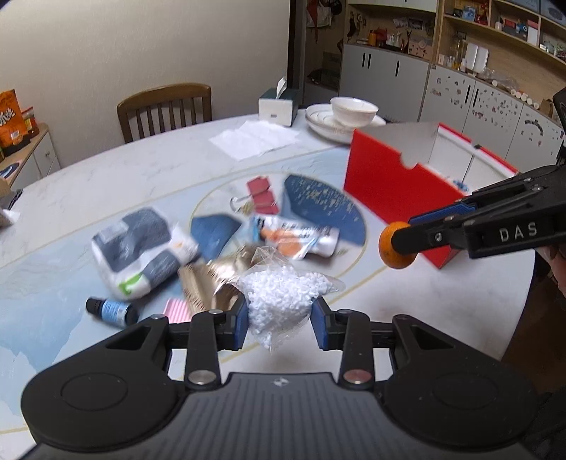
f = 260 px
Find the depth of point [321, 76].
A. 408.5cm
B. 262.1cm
B
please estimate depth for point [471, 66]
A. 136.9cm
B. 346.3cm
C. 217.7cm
A
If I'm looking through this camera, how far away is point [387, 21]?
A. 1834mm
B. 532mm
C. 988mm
A
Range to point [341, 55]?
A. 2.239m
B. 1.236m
A
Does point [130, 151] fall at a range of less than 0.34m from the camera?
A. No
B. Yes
A
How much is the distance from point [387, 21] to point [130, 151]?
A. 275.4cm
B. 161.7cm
A
